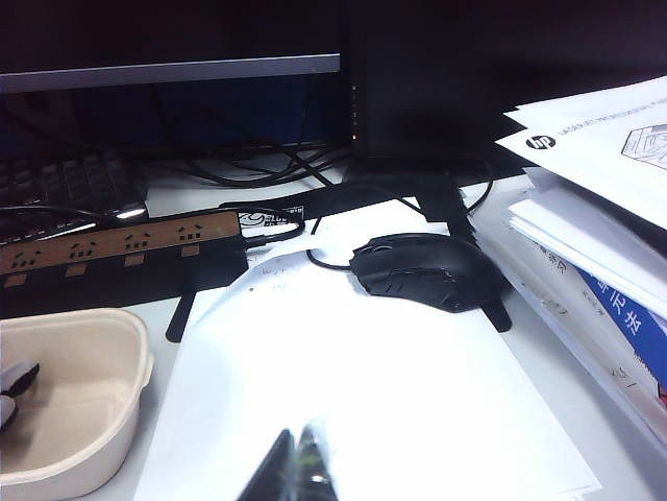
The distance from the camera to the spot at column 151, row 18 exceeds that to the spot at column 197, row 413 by 113 mm.
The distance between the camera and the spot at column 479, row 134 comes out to 482 mm.
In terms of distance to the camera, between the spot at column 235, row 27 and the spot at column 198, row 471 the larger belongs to the spot at column 235, row 27.
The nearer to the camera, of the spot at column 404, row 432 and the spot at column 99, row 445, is the spot at column 99, row 445.
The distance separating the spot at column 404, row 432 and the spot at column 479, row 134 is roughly 322 mm.
